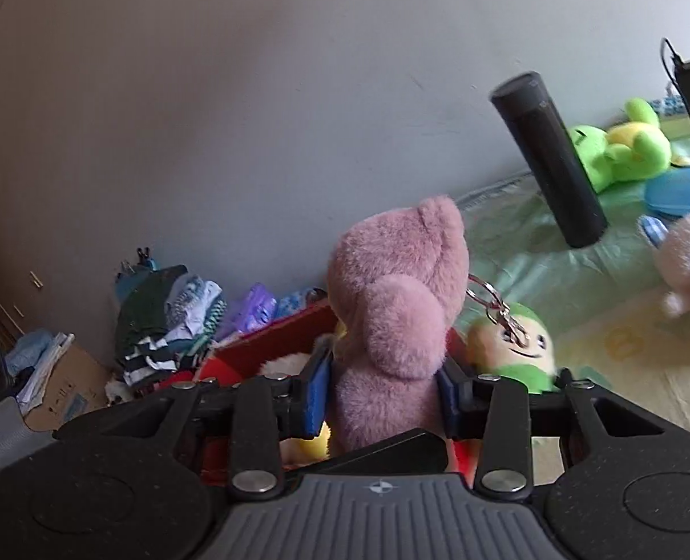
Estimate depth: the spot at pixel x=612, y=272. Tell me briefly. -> From where the picture was taken, the spot at pixel x=612, y=272 is about 0.374 m away.
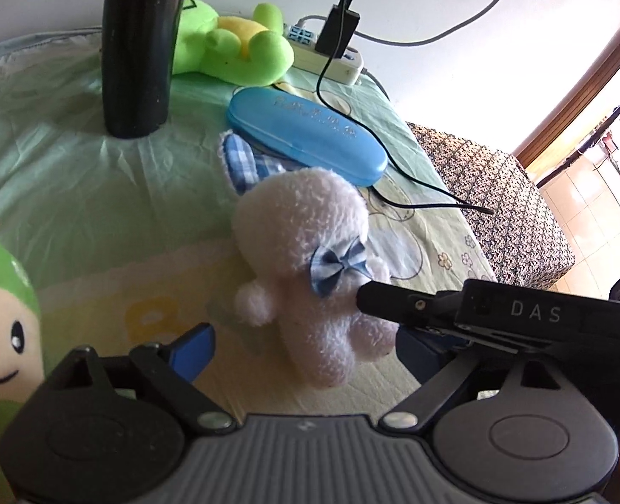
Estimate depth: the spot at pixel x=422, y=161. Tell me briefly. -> From where the picture was taken, the spot at pixel x=422, y=161 is about 0.353 m away.
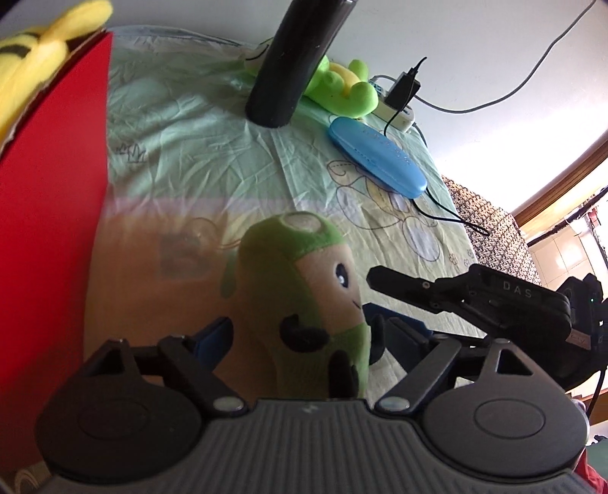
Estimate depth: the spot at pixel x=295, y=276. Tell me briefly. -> From where the picture was taken, the spot at pixel x=295, y=276 is about 0.117 m away.
